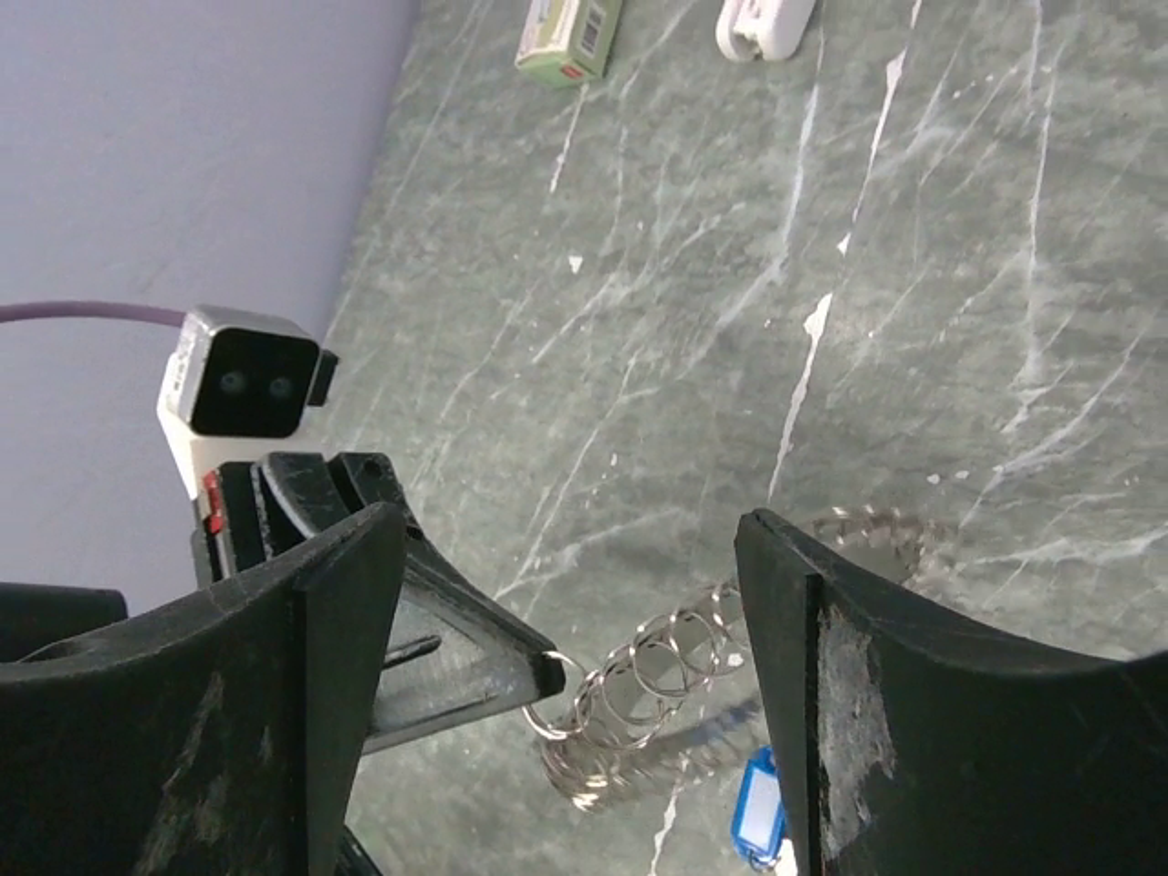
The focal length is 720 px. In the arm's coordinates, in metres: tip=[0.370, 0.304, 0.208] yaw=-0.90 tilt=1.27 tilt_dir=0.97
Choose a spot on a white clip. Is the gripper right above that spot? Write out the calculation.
White clip: at (763, 37)
Going straight down, the gripper lands at: (925, 570)
Gap right in the image ≈ -0.036 m
Gap up in the image ≈ 0.262 m
Image right, in the arm's axes = (cos(yaw), sin(yaw)) = (cos(-0.90), sin(-0.90)) = (0.622, -0.783)
Image up, in the arm's axes = (-sin(yaw), cos(yaw)) = (0.783, 0.622)
Move = gap right × image right + gap up × image up = -0.036 × (0.622, -0.783) + 0.262 × (0.783, 0.622) = (0.183, 0.191) m
Target = tip + move = (0.370, 0.304) + (0.183, 0.191) = (0.553, 0.495) m
Distance to move = √(0.183² + 0.191²) = 0.265 m
Lined up (within 0.02 m)? 0.265 ≥ 0.02, so no
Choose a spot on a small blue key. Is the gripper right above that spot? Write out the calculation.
Small blue key: at (760, 816)
Going straight down, the gripper lands at: (925, 570)
Gap right in the image ≈ -0.079 m
Gap up in the image ≈ -0.101 m
Image right, in the arm's axes = (cos(yaw), sin(yaw)) = (cos(-0.90), sin(-0.90)) = (0.622, -0.783)
Image up, in the arm's axes = (-sin(yaw), cos(yaw)) = (0.783, 0.622)
Move = gap right × image right + gap up × image up = -0.079 × (0.622, -0.783) + (-0.101) × (0.783, 0.622) = (-0.128, -0.001) m
Target = tip + move = (0.370, 0.304) + (-0.128, -0.001) = (0.242, 0.303) m
Distance to move = √((-0.128)² + (-0.001)²) = 0.128 m
Lined up (within 0.02 m)? 0.128 ≥ 0.02, so no
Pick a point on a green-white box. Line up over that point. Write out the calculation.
Green-white box: at (566, 44)
Going straight down, the gripper lands at: (925, 570)
Gap right in the image ≈ -0.163 m
Gap up in the image ≈ 0.331 m
Image right, in the arm's axes = (cos(yaw), sin(yaw)) = (cos(-0.90), sin(-0.90)) = (0.622, -0.783)
Image up, in the arm's axes = (-sin(yaw), cos(yaw)) = (0.783, 0.622)
Move = gap right × image right + gap up × image up = -0.163 × (0.622, -0.783) + 0.331 × (0.783, 0.622) = (0.158, 0.334) m
Target = tip + move = (0.370, 0.304) + (0.158, 0.334) = (0.528, 0.638) m
Distance to move = √(0.158² + 0.334²) = 0.369 m
Lined up already (within 0.02 m)? 0.369 ≥ 0.02, so no
